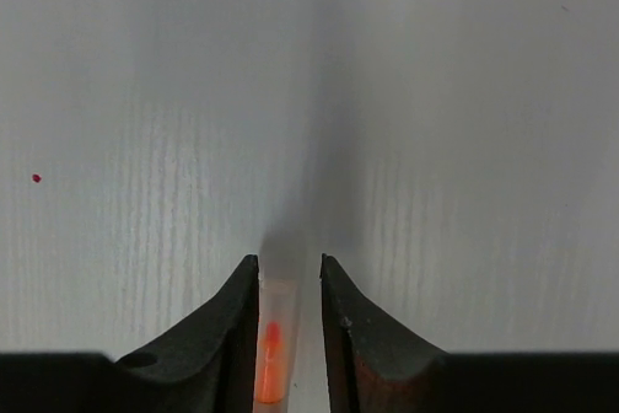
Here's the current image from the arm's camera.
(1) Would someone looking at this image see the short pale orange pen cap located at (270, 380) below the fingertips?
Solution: Yes
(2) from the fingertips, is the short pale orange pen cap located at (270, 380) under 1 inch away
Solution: No
